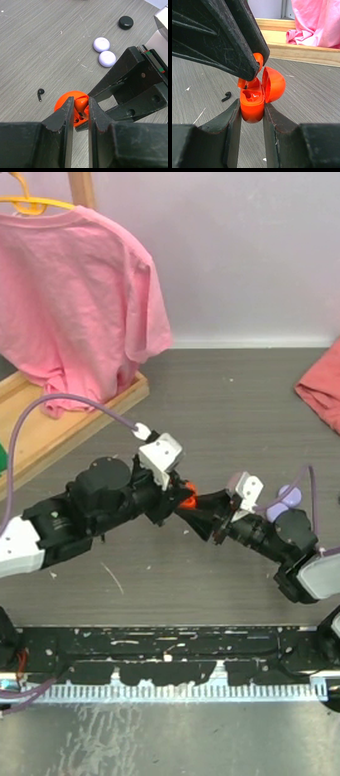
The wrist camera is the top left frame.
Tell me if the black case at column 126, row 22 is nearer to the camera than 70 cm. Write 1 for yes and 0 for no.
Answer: 1
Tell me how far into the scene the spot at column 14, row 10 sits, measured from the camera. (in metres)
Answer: ~0.445 m
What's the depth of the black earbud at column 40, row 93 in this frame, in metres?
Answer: ~0.345 m
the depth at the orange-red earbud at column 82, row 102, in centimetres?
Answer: ~15.6 cm
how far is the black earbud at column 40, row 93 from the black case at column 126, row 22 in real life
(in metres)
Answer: ~0.347 m
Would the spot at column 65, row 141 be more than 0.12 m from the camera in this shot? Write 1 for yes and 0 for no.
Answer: 0
